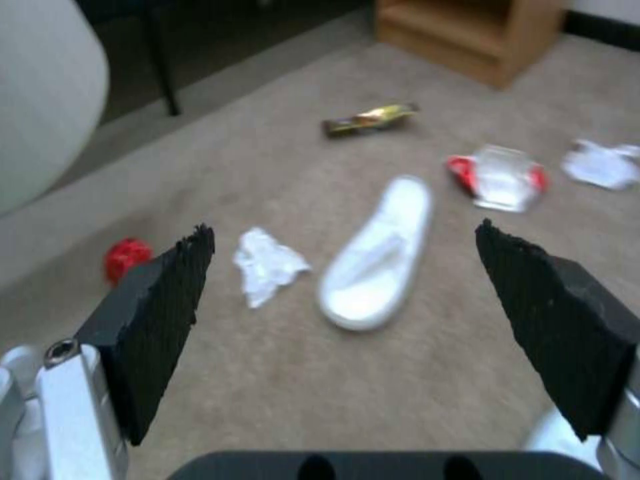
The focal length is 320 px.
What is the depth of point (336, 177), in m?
0.62
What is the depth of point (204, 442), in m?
0.35
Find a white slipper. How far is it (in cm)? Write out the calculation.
Pixel: (377, 257)
Edge pixels: (335, 324), (431, 194)
Size in pixels = sqrt((431 - 335)**2 + (324 - 194)**2) = 162 px
Real size ~ 24.8 cm
Depth = focal length * real size / size in pixels = 320 * 24.8 / 162 = 49.0 cm
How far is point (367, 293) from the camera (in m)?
0.43
